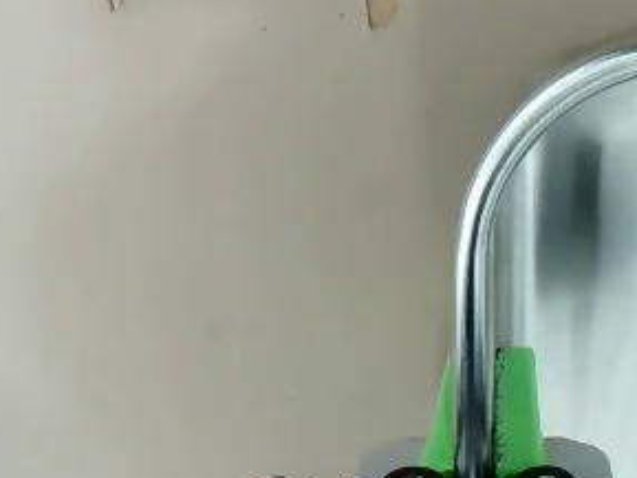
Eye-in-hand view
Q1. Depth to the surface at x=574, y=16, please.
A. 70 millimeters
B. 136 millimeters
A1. B. 136 millimeters

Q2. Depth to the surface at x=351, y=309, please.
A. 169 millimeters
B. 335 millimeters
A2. A. 169 millimeters

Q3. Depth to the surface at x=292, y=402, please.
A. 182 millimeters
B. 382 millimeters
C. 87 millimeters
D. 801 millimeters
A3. A. 182 millimeters

